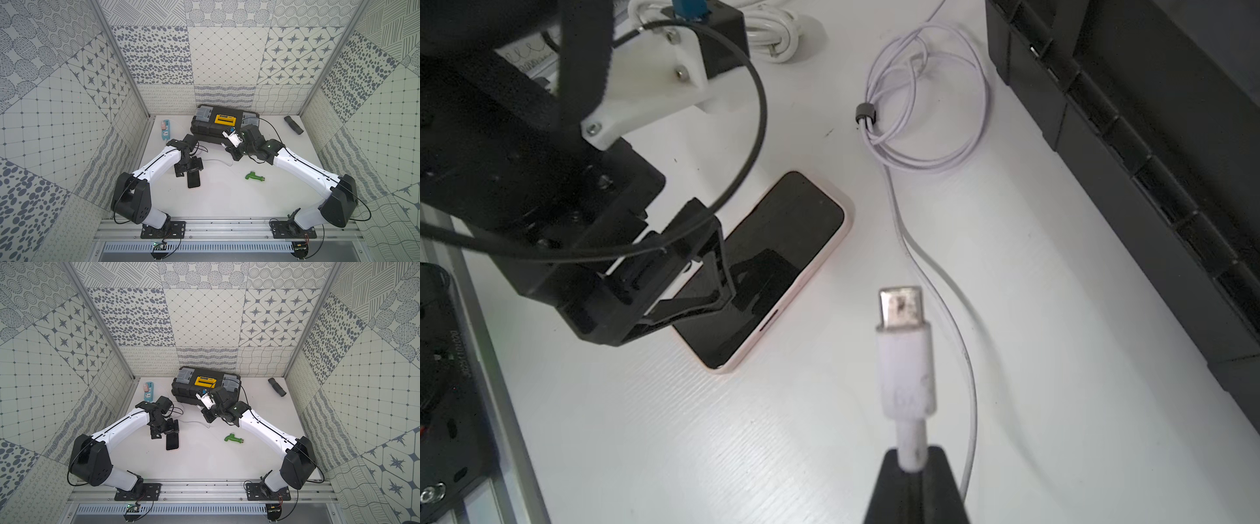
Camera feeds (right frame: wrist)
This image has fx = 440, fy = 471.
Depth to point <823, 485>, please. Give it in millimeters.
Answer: about 312 millimeters
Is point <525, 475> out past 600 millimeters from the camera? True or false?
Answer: false
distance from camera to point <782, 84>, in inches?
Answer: about 16.7 inches
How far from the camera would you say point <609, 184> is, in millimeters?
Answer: about 212 millimeters
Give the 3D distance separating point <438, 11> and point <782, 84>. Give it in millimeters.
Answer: about 308 millimeters
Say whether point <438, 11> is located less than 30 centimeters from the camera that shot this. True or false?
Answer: true
